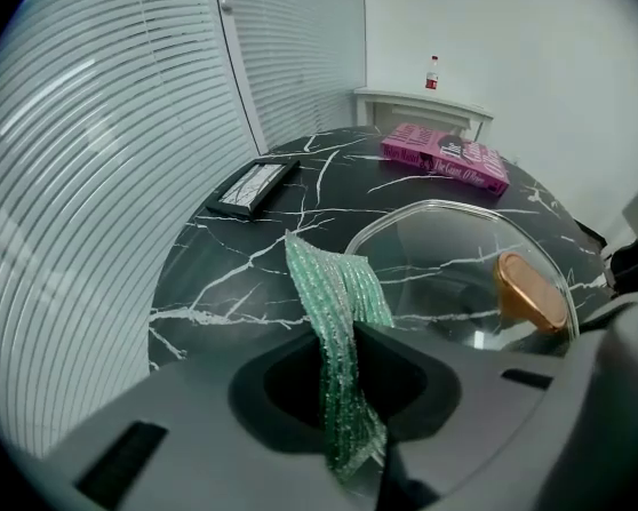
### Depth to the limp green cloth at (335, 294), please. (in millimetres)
97mm from the camera.

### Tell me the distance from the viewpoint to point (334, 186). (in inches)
Roughly 10.2in from the viewpoint.

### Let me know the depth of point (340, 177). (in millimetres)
Its depth is about 271mm.

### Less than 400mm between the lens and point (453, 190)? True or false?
True

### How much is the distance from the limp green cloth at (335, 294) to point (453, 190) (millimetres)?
272mm or so.

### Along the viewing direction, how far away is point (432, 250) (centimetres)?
That's 16.9cm.

